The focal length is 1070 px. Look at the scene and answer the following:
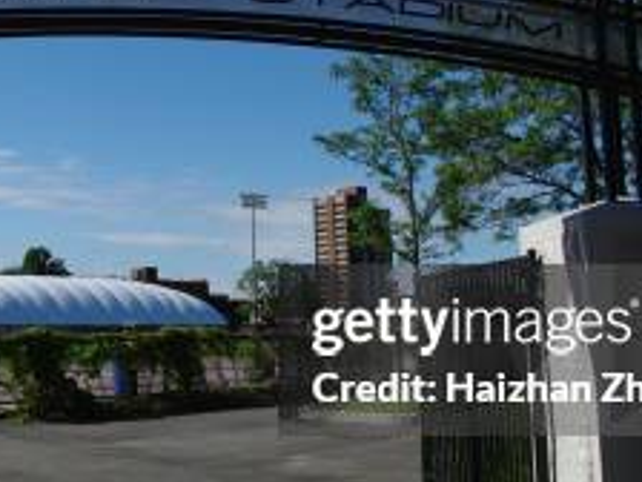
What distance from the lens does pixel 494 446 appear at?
9913mm

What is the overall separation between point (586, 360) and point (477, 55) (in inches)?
99.3

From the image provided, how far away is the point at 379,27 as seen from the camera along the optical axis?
8.56 metres

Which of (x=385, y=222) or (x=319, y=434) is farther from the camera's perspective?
(x=385, y=222)

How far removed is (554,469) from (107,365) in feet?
55.2

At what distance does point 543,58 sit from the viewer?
348 inches

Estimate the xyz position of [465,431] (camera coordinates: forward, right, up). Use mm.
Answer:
(10527, 1286, -1749)

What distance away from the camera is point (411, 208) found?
98.7 feet

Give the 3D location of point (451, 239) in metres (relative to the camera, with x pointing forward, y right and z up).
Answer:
(29.93, 3.37, 0.09)

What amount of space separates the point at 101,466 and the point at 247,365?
46.9 feet

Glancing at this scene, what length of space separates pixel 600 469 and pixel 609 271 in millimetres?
1316

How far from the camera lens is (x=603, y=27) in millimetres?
8712

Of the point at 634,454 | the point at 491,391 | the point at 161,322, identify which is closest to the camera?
the point at 634,454

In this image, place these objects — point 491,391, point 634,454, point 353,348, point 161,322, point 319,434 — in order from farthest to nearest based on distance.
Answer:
point 161,322 → point 353,348 → point 319,434 → point 491,391 → point 634,454

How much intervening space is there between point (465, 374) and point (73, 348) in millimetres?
13865

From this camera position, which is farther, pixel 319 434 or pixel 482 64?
pixel 319 434

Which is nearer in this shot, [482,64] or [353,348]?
[482,64]

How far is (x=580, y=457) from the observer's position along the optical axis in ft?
26.2

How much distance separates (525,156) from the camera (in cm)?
2724

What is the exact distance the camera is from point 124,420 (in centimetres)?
2153

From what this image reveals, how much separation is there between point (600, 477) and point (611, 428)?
13.0 inches

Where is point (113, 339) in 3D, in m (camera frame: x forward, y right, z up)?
(23.38, -4.58, -2.19)

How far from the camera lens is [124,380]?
24.0 m
